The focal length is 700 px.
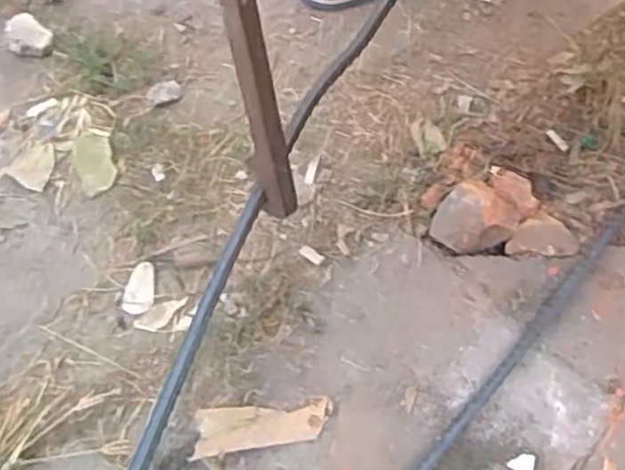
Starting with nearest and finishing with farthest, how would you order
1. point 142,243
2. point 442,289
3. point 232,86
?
point 442,289
point 142,243
point 232,86

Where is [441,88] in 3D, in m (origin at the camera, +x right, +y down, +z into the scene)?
(0.139, -0.158, 0.746)

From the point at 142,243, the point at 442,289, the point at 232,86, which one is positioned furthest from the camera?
the point at 232,86

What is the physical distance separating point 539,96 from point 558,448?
0.362 metres

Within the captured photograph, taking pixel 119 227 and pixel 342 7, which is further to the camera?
pixel 342 7

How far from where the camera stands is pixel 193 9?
2.772ft

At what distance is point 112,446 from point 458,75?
0.500 m

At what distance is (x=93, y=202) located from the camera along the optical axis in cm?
73.3

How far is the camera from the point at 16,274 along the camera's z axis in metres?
0.711

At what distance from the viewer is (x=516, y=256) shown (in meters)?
0.641

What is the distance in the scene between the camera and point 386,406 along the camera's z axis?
602 millimetres

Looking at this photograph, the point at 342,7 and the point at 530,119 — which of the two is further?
the point at 342,7

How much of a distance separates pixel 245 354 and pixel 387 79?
0.336 meters

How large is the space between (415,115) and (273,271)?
227mm

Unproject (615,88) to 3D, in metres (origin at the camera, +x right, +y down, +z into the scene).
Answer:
(0.315, -0.152, 0.703)

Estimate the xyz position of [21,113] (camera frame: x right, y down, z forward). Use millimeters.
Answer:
(-320, -134, 803)

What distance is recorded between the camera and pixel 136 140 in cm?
76.3

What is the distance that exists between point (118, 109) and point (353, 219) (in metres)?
0.297

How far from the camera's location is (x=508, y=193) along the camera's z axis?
0.666 m

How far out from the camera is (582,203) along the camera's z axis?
0.669m

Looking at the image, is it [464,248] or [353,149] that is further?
[353,149]

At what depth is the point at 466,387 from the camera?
59.6 centimetres

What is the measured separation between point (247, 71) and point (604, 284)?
0.403 meters
